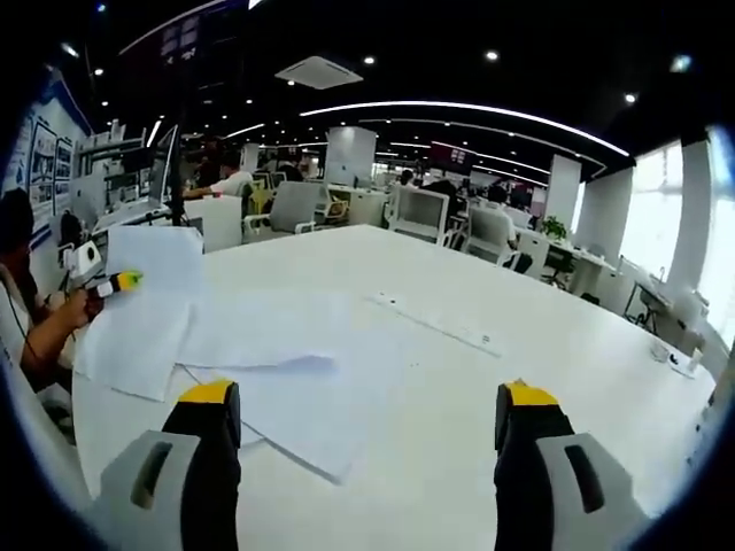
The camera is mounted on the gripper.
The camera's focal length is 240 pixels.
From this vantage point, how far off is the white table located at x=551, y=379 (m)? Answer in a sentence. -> The z-distance from the camera to the white table located at x=551, y=379 is 0.294 m.
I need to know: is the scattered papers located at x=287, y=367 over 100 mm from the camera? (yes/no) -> Yes.
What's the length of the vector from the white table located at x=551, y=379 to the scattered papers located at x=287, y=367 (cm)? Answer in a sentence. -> Between the white table located at x=551, y=379 and the scattered papers located at x=287, y=367, the distance is 41.7 cm.
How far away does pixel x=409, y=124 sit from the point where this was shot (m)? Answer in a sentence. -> In this image, the depth of pixel x=409, y=124 is roughly 4.932 m.
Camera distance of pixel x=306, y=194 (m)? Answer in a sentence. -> The depth of pixel x=306, y=194 is 2.061 m.
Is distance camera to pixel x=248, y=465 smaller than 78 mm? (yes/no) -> No.
